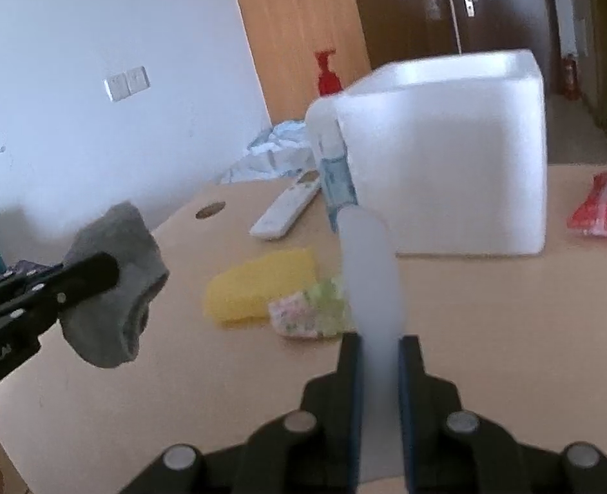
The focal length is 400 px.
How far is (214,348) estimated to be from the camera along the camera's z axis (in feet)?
1.127

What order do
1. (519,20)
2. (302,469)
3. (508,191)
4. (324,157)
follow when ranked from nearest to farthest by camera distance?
(302,469) → (508,191) → (324,157) → (519,20)

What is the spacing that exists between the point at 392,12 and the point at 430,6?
0.949 m

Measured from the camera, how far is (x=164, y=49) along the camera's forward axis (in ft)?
4.383

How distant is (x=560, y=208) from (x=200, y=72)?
4.996 ft

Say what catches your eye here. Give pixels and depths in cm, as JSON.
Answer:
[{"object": "desk", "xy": [603, 354], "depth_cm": 20.1}, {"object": "pale translucent strip", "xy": [372, 270], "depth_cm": 13.6}, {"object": "white foam box", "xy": [461, 160], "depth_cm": 28.9}]

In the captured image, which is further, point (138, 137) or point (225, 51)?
point (225, 51)

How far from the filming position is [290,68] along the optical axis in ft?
5.631

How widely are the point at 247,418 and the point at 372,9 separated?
1780 mm

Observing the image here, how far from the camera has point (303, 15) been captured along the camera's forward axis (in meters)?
1.534

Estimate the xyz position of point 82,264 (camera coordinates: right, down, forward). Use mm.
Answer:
(-116, 9, 182)

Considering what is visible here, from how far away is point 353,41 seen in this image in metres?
1.509

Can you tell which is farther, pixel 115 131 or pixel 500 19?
pixel 500 19

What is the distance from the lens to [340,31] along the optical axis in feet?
4.940

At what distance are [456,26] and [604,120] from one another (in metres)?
1.789

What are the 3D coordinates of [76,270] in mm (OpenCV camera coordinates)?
(-118, 12, 179)

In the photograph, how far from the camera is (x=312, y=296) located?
31.6cm

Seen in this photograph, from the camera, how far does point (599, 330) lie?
217mm
